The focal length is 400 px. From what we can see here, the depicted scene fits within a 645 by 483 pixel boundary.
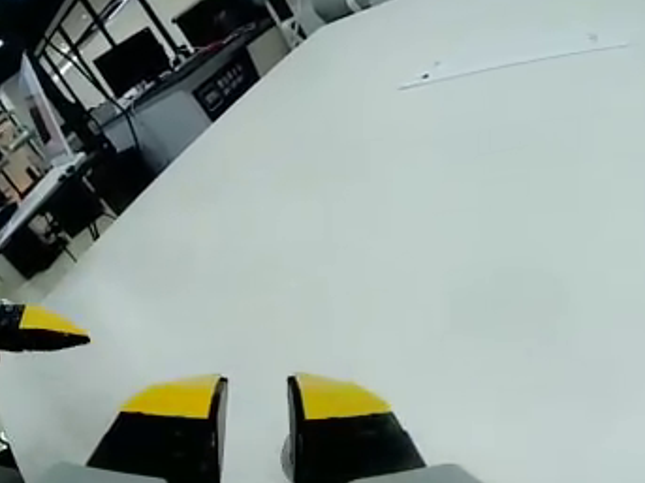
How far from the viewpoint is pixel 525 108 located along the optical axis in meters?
0.314

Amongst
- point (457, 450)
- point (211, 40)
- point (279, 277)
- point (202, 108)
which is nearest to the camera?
point (457, 450)

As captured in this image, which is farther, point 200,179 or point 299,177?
point 200,179

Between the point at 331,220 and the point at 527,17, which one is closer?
the point at 331,220

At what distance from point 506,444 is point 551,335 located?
0.058m

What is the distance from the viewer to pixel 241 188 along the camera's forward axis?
0.470m

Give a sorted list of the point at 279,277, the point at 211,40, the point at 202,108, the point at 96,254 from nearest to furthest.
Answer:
the point at 279,277, the point at 96,254, the point at 202,108, the point at 211,40

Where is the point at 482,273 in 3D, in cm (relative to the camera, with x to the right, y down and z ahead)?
(9.5, 2.1, 22.3)

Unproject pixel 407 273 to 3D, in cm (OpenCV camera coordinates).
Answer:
(5.5, 2.1, 25.4)

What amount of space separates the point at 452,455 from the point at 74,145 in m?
0.784

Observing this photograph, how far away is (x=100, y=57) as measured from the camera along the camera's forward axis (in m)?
2.167

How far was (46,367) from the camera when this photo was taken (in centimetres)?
35.7

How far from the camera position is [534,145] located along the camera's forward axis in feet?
0.904

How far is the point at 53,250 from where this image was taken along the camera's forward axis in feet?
9.646

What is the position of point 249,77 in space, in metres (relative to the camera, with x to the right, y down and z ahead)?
(-0.416, -0.970, 2.198)

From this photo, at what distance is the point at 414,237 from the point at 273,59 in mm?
2319

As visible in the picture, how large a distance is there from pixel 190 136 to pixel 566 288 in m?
2.247

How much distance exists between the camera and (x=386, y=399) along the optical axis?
0.195 meters

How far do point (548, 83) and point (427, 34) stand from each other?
31.5 centimetres

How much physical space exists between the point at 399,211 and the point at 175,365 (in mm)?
207

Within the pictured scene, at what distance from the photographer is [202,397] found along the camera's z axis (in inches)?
3.47

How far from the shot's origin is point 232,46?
81.10 inches

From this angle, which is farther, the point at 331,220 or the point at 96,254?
the point at 96,254
